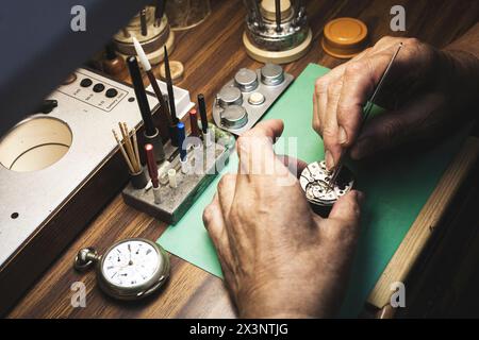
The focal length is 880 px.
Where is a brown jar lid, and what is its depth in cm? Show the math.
Location: (344, 37)
Opposite edges: (321, 45), (366, 30)
Apparent size = sqrt((366 - 321)^2 + (45 - 30)^2) = 47 px
Physical size ≈ 4.2 cm
Distance from the camera = focal length * physical size / apparent size = 880 * 4.2 / 47 = 78.6 cm
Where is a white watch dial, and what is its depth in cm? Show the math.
Location: (131, 264)
Opposite edges: (103, 273), (159, 254)
Apparent size = sqrt((159 - 103)^2 + (273 - 254)^2) = 59 px
Physical size ≈ 4.3 cm
Distance from the camera = focal length * physical size / apparent size = 880 * 4.3 / 59 = 64.1 cm
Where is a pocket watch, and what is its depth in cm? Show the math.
Location: (127, 268)
Opposite edges: (73, 266), (168, 270)
Apparent size = sqrt((168 - 73)^2 + (270 - 266)^2) = 95 px
Physical size ≈ 6.9 cm
Distance from the camera = focal length * physical size / apparent size = 880 * 6.9 / 95 = 63.9 cm
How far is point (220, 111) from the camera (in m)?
0.747
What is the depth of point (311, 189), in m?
0.667
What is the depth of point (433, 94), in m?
0.692
